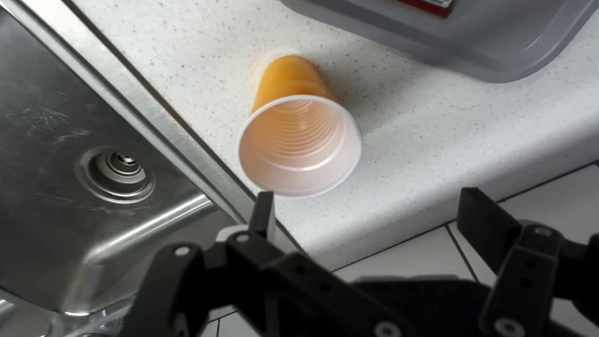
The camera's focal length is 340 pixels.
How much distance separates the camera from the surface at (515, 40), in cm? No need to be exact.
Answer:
around 33 centimeters
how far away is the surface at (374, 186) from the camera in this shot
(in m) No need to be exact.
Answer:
around 0.44 meters
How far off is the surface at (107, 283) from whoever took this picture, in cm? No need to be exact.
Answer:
around 53 centimeters
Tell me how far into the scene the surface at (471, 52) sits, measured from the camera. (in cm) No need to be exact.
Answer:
around 33 centimeters
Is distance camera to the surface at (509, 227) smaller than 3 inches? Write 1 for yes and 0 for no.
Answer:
0
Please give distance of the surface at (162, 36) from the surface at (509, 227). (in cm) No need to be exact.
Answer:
around 30 centimeters
